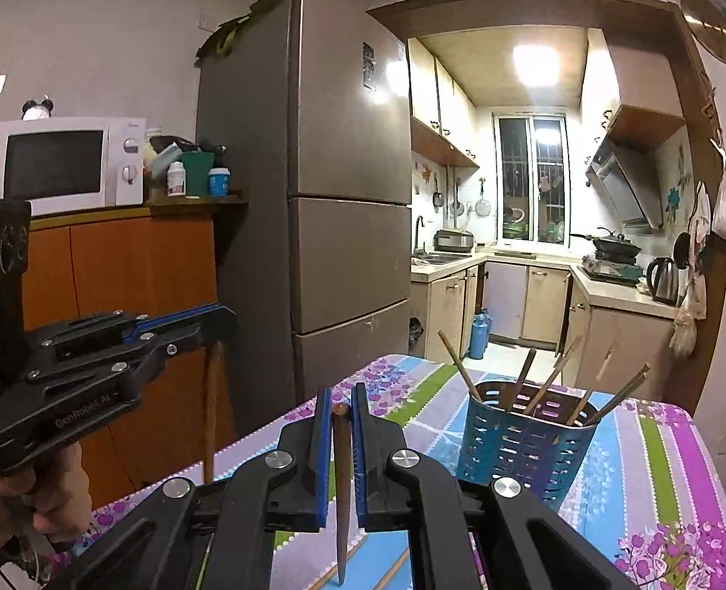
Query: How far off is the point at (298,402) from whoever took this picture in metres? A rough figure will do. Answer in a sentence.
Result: Along the camera's viewing axis, the point at (298,402) is 0.9 metres out.
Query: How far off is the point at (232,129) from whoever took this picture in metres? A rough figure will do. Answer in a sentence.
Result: Along the camera's viewing axis, the point at (232,129) is 0.9 metres out.
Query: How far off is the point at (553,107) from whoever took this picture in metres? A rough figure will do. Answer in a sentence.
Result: Along the camera's viewing axis, the point at (553,107) is 2.5 metres out.
